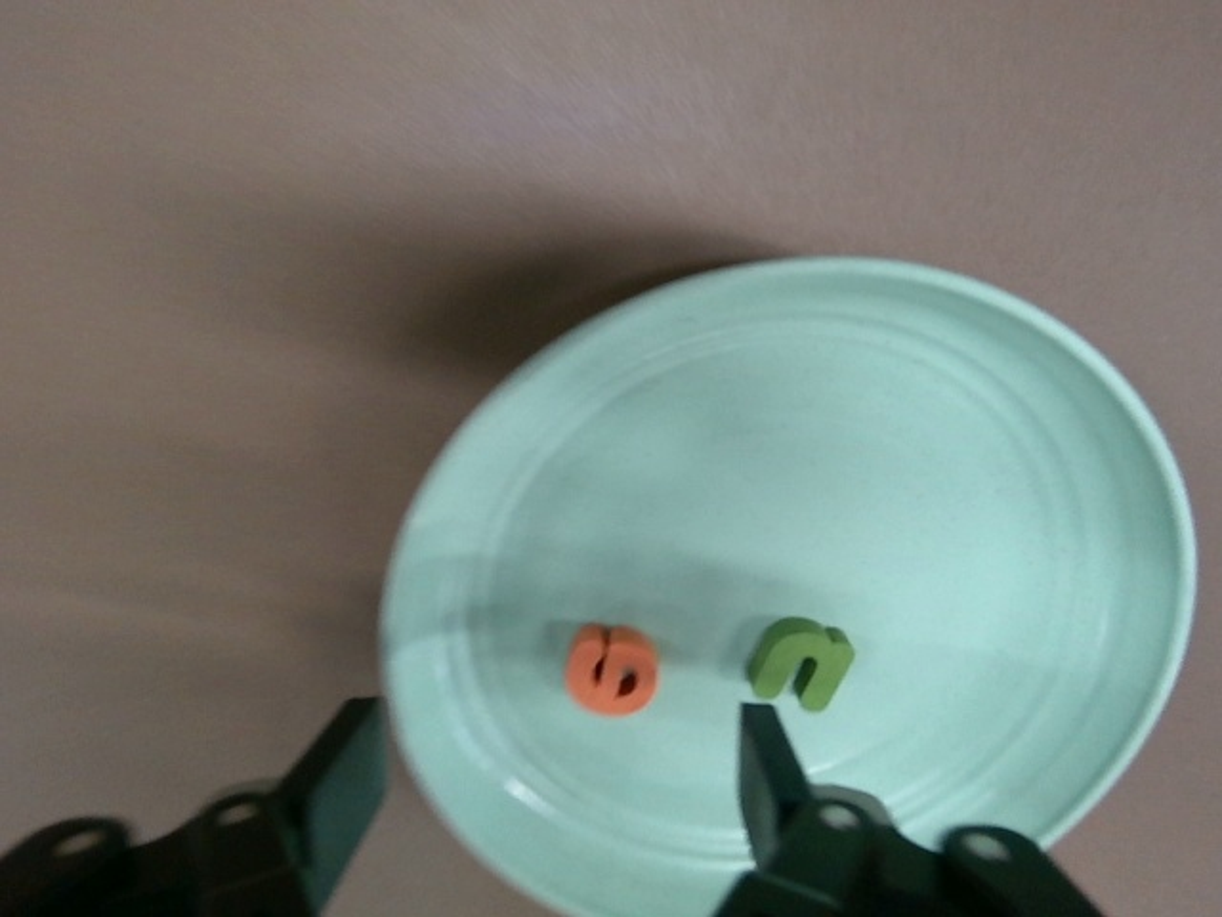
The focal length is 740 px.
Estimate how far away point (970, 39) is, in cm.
16.0
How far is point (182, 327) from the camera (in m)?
0.178
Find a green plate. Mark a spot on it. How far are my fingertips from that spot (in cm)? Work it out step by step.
Where the fingertips would meet: at (567, 730), depth ≈ 16.4 cm
Green plate: at (993, 438), depth ≈ 18.5 cm
Forward = object depth − fingertip depth = 18.5 − 16.4 = 2.1 cm
Right of the fingertips ≈ 10.6 cm
Down from the fingertips ≈ -6.6 cm
Straight-line distance = √(forward² + right² + down²) = √(2.1² + 10.6² + (-6.6)²) = 12.7 cm
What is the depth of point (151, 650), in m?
0.209
